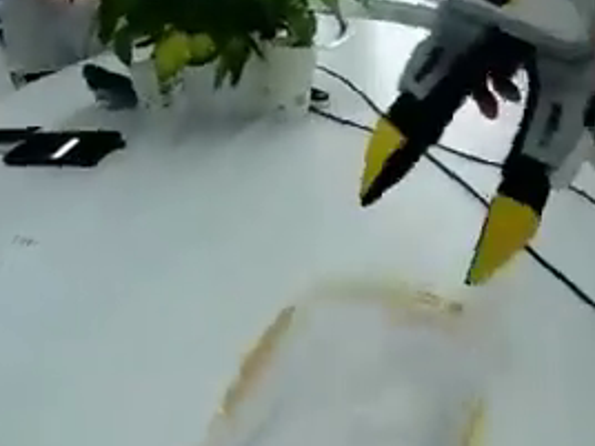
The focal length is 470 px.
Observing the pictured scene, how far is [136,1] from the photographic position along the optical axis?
524mm

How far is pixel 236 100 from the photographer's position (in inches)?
24.89

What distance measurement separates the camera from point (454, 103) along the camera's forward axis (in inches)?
9.60

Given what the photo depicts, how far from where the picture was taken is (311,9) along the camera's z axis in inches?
24.18

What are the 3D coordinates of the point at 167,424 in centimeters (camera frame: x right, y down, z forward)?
(-7.4, 11.6, 24.6)

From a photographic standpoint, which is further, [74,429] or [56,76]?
[56,76]

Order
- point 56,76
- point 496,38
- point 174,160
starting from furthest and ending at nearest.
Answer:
point 56,76, point 174,160, point 496,38

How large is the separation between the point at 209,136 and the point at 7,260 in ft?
1.015

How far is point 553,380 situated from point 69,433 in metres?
0.339

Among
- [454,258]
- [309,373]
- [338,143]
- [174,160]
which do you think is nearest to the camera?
[309,373]

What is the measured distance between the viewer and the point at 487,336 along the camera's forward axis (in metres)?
0.332

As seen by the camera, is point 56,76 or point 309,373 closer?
point 309,373

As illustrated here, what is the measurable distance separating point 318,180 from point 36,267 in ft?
0.980

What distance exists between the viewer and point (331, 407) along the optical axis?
0.268m

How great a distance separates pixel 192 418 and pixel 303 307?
12.1cm

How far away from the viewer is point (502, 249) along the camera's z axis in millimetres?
210

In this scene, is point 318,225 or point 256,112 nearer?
point 318,225

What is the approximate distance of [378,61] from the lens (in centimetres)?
104.8

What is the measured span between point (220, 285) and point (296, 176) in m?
0.198

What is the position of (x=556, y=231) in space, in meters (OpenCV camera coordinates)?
(0.295, -0.011, 0.478)

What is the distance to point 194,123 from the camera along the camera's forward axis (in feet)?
2.128

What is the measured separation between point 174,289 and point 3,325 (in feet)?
0.462

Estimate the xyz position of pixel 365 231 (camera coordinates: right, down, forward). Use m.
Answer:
(0.062, 0.006, 0.432)
